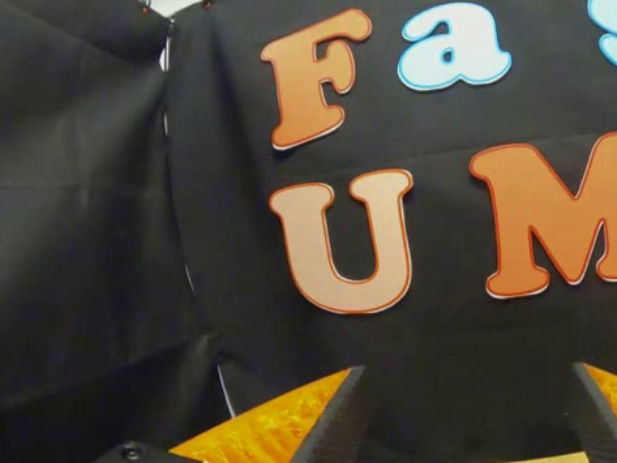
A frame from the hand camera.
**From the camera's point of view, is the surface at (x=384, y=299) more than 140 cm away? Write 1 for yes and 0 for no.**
0

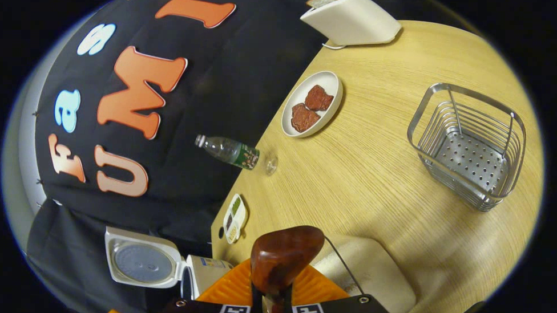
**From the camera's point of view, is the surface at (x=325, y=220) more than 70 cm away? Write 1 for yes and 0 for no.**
0

